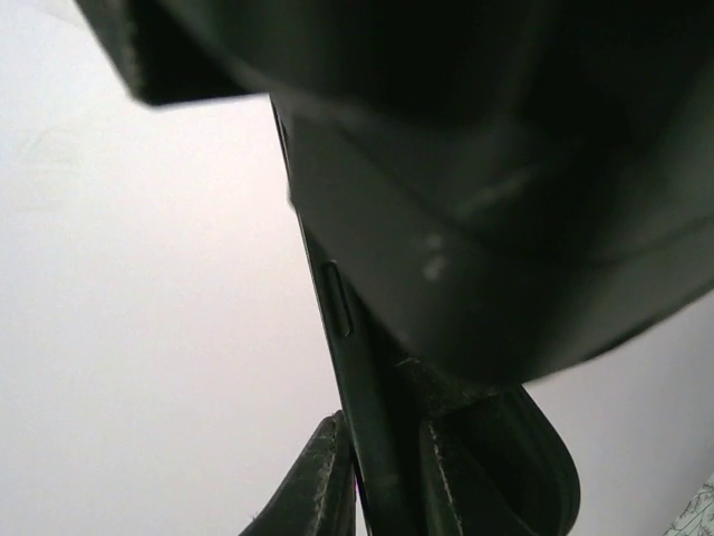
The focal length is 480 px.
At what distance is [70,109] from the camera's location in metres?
0.451

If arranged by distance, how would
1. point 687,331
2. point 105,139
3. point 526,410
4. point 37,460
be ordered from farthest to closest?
point 37,460
point 105,139
point 687,331
point 526,410

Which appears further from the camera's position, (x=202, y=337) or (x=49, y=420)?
(x=49, y=420)

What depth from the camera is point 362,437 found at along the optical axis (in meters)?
0.078

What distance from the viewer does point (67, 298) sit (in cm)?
48.1

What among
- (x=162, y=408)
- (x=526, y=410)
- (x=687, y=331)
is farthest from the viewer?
(x=162, y=408)

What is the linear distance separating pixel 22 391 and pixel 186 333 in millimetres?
195

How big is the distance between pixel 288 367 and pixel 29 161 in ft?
1.028

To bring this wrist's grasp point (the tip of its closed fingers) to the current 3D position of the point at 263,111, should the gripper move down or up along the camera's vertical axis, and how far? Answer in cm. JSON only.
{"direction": "up", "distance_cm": 17.0}

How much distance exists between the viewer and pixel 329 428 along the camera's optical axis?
0.085 m

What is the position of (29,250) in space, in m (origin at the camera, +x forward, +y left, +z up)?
(0.480, 0.318, 0.017)

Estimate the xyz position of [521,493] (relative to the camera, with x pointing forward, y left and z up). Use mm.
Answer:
(77, -27, -37)

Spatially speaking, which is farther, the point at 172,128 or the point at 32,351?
the point at 32,351

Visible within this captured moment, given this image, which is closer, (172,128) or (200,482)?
(172,128)

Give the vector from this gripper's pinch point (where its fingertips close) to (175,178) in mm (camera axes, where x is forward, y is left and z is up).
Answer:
(349, 170, 116)

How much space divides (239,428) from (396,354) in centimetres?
42.6

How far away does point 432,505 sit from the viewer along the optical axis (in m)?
0.061

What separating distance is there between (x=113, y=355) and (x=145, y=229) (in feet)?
0.432

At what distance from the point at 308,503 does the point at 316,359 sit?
1.283 ft

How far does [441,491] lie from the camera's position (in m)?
0.062

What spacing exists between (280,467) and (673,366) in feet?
1.206

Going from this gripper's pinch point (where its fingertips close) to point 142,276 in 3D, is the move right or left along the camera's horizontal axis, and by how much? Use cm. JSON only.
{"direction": "left", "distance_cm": 20.9}

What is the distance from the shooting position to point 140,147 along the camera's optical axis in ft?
1.463

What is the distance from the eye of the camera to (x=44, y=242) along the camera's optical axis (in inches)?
18.75

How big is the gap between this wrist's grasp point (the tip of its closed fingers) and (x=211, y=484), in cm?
45.5

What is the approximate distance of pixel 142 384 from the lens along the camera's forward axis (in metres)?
0.482

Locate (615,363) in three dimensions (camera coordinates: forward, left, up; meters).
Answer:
(0.407, -0.224, -0.083)
